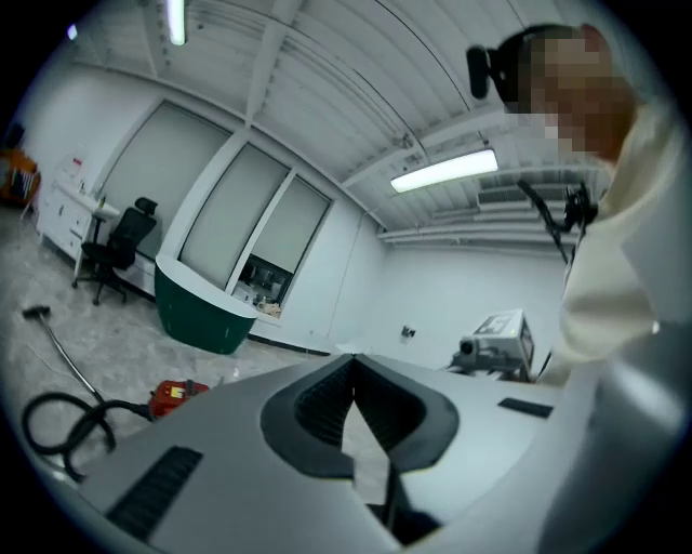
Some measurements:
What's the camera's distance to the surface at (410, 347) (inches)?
86.6
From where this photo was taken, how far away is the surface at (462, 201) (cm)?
187.9
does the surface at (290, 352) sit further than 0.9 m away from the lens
Yes
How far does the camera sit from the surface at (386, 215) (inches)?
118.0
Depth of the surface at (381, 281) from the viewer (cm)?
317.2
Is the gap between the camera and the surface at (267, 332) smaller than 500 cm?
Yes
